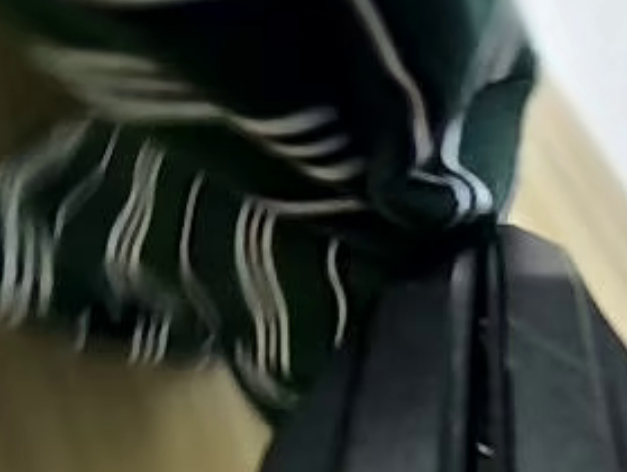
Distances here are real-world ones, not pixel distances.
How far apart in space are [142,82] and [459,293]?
0.046m

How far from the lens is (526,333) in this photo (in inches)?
2.63

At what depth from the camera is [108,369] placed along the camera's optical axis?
0.179 m

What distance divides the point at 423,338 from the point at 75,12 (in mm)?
55

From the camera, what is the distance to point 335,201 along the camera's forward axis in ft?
0.273

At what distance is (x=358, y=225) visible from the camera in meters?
0.084

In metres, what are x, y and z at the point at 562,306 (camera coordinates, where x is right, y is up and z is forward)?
(0.026, -0.008, 0.069)

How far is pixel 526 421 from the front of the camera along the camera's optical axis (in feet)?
0.198

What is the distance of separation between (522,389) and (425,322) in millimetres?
13

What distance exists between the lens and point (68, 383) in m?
0.177

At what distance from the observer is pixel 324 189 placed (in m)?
0.083

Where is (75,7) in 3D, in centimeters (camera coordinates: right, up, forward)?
(-2.7, 2.7, 8.3)

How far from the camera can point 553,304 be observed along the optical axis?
69 mm

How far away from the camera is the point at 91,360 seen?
17.9cm

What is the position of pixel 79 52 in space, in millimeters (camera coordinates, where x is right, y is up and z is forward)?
(-28, 23, 88)
